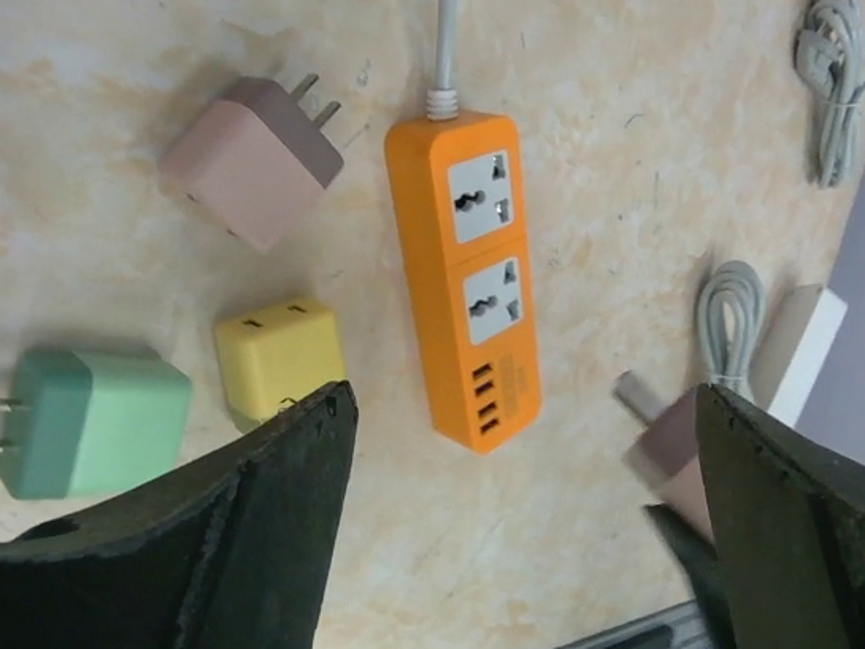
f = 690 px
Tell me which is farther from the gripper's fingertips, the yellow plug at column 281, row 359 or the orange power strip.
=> The orange power strip
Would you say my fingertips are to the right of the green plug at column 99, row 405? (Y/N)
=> Y
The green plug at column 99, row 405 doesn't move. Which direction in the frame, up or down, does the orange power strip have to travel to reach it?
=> Down
